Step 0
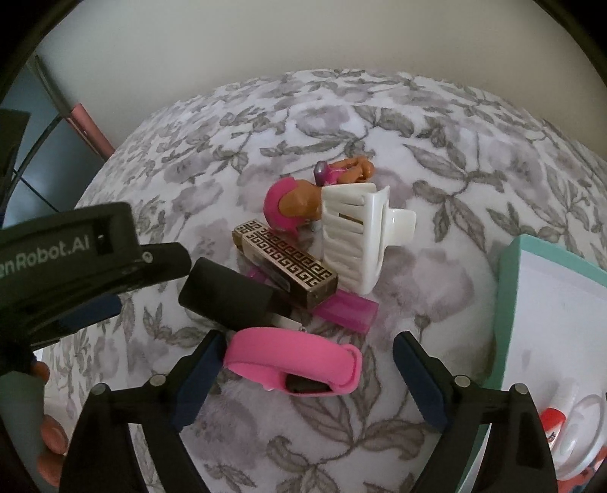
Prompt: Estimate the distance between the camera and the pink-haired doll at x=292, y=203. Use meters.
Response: About 0.129 m.

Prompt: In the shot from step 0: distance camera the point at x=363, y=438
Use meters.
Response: About 0.098 m.

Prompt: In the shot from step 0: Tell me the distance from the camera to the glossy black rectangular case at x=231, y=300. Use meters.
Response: About 0.108 m.

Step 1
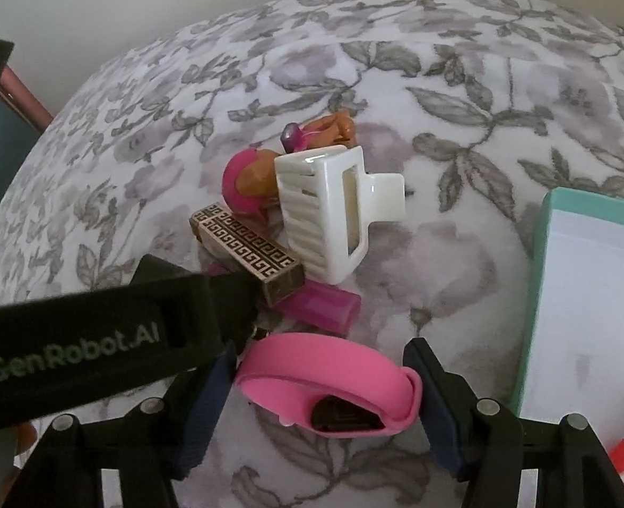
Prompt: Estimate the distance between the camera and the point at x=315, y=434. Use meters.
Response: About 0.124 m.

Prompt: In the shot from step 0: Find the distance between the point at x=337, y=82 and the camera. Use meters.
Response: About 0.262 m.

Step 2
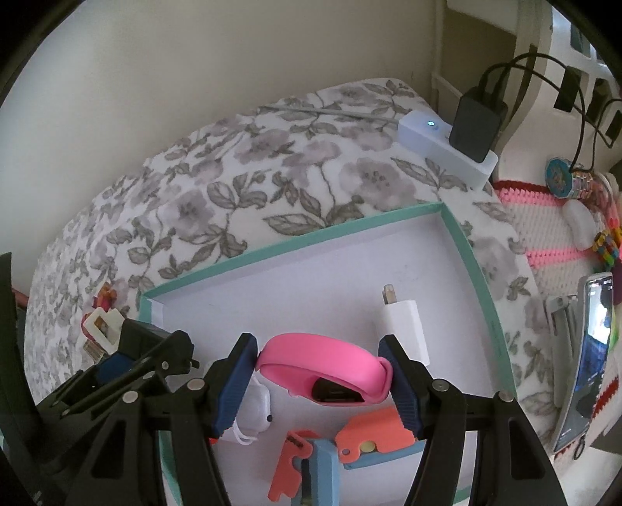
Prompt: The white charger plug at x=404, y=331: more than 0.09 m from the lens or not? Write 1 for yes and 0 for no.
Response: 1

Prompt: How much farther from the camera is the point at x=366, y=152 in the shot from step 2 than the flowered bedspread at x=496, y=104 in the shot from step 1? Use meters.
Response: 0.073 m.

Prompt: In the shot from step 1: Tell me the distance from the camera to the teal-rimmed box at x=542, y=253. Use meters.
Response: About 0.100 m.

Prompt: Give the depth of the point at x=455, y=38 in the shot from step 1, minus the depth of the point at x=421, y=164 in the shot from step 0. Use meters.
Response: 0.045 m.

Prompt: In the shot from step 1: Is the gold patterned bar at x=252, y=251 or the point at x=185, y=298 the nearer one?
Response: The point at x=185, y=298.

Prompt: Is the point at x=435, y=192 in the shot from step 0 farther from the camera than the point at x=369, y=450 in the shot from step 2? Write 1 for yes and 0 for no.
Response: 1

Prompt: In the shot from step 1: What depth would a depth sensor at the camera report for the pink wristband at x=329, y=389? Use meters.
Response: About 0.085 m.

